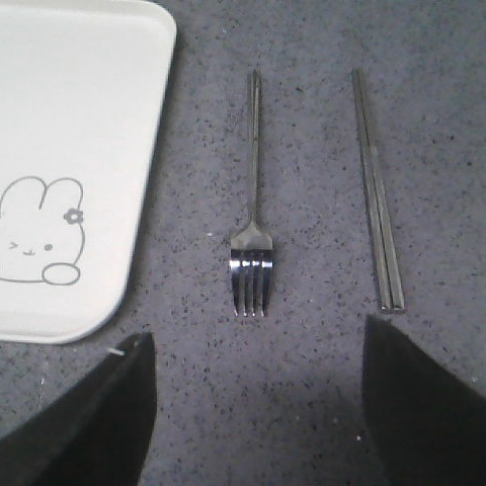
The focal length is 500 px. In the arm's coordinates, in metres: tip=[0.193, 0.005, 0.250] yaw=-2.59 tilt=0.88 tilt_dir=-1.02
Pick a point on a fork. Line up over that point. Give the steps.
Fork: at (250, 258)
Where the gripper would land: (265, 446)
Offset right in the picture ≈ -0.006 m
Offset up in the picture ≈ 0.097 m
Picture right, in the arm's axes = (cos(yaw), sin(yaw)) = (cos(-2.59), sin(-2.59)) = (-0.852, -0.524)
Picture up, in the arm's axes = (-sin(yaw), cos(yaw)) = (0.524, -0.852)
Move = offset right × picture right + offset up × picture up = -0.006 × (-0.852, -0.524) + 0.097 × (0.524, -0.852) = (0.056, -0.080) m
Goal = tip + move = (0.193, 0.005) + (0.056, -0.080) = (0.249, -0.075) m
Length of the move = √(0.056² + (-0.080)²) = 0.098 m
Already lined up (within 0.02 m)? 0.098 ≥ 0.02, so no
